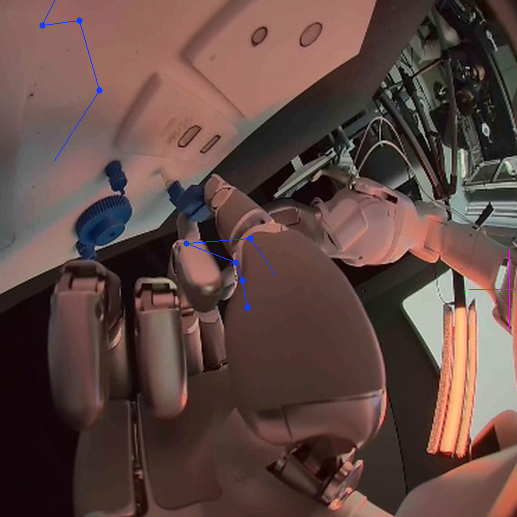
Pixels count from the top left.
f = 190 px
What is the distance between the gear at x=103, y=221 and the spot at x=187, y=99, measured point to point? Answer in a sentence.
The distance separating the gear at x=103, y=221 and the spot at x=187, y=99 is roughly 11.8 centimeters.
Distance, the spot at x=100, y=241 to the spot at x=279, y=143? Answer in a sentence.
distance from the spot at x=100, y=241 to the spot at x=279, y=143 is roughly 33.3 centimeters
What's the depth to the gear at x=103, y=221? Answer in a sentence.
From the viewpoint of this photo, the gear at x=103, y=221 is 13.4 centimeters away.
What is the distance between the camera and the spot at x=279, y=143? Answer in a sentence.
Relative to the camera, the spot at x=279, y=143 sits at a depth of 34.7 centimeters.
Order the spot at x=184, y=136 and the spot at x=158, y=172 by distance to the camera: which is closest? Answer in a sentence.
Looking at the spot at x=184, y=136 and the spot at x=158, y=172, the camera sits closer to the spot at x=184, y=136.
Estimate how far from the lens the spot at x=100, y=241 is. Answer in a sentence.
Judging by eye, the spot at x=100, y=241 is 14.4 centimeters from the camera.
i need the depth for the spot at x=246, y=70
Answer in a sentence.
The z-distance from the camera to the spot at x=246, y=70 is 10.8 centimeters.
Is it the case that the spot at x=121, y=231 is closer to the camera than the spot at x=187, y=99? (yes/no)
No.
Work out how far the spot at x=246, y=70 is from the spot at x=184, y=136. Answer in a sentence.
The 3D distance between the spot at x=246, y=70 and the spot at x=184, y=136 comes to 6.6 centimeters.
